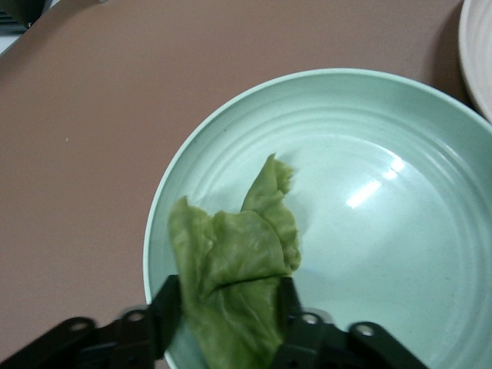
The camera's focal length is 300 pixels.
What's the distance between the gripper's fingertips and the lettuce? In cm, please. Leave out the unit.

3.3

